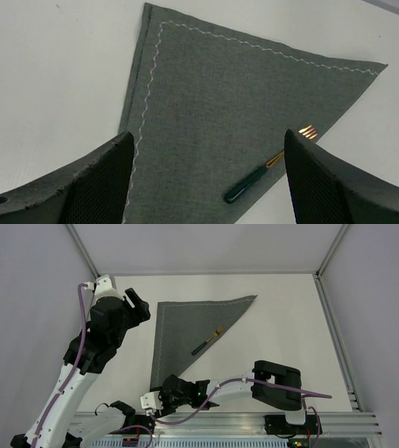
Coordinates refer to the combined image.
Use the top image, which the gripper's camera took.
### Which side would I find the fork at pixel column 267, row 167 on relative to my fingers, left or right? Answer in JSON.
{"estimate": "right"}

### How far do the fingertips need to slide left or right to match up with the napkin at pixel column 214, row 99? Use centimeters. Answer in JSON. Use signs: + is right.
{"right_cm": 1.0}

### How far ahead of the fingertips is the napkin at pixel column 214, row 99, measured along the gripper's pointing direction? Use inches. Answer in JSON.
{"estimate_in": 9.8}

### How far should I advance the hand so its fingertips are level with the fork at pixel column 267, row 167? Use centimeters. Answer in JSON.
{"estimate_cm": 16.2}

